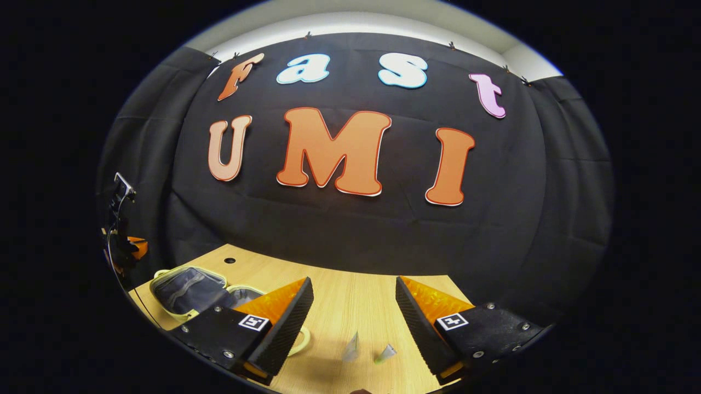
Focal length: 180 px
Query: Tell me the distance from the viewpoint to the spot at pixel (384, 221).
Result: approximately 22.8 inches
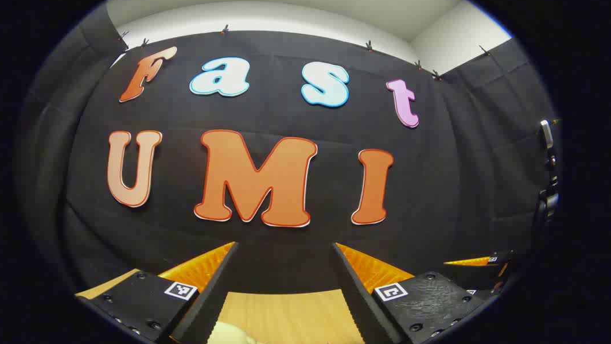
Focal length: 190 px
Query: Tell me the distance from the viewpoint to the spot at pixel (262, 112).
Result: approximately 22.5 inches
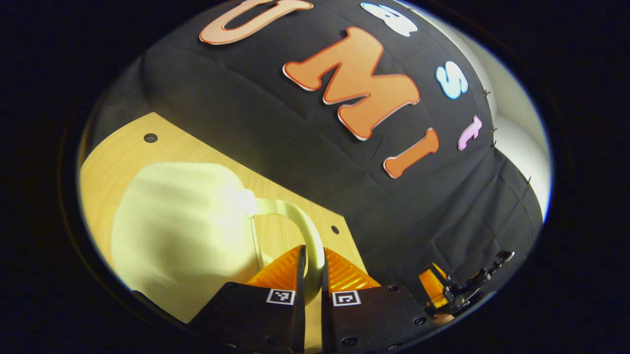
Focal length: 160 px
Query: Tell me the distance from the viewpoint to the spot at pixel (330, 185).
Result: approximately 26.3 inches
